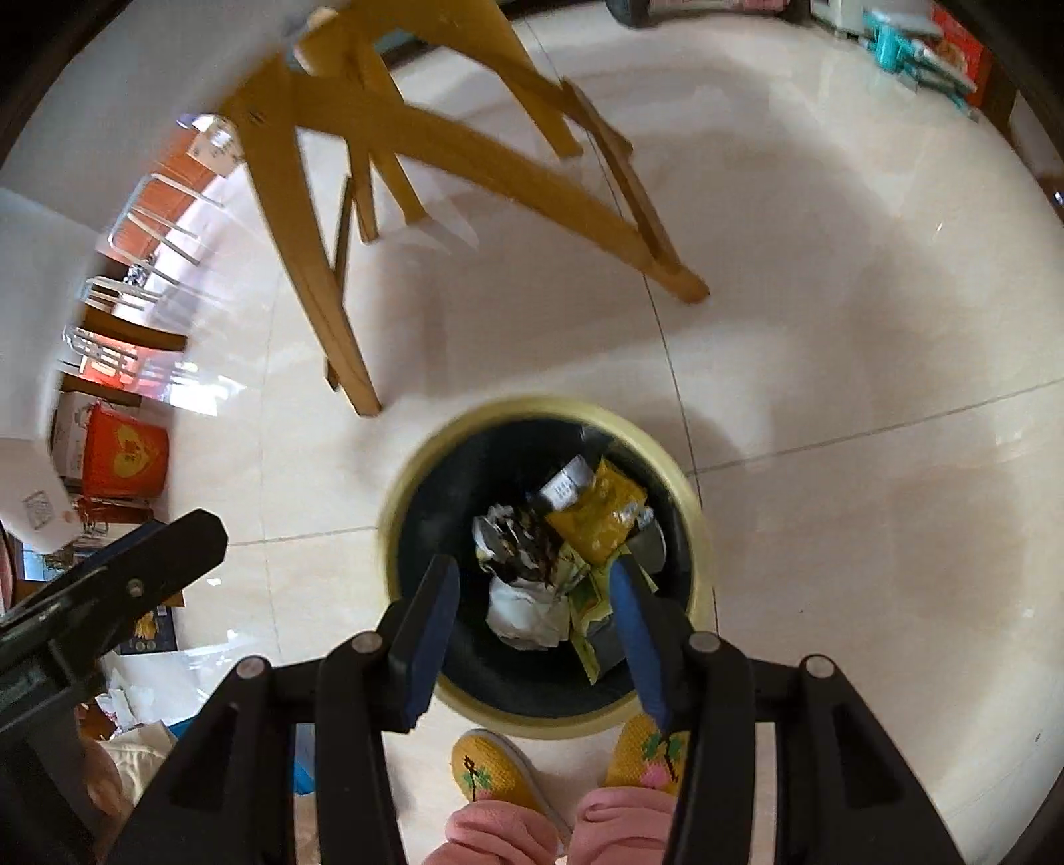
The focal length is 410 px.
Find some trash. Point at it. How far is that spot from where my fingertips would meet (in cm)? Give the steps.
Where the fingertips would meet: pixel (536, 570), depth ≈ 12.9 cm
Trash: pixel (600, 521), depth ≈ 34.6 cm
Ahead = object depth - fingertip depth = 34.6 - 12.9 = 21.7 cm
Right of the fingertips ≈ 5.7 cm
Down from the fingertips ≈ 1.8 cm
Total distance = √(ahead² + right² + down²) = √(21.7² + 5.7² + 1.8²) = 22.5 cm
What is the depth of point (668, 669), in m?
0.075
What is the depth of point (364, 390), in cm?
49.1
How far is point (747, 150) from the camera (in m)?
0.467
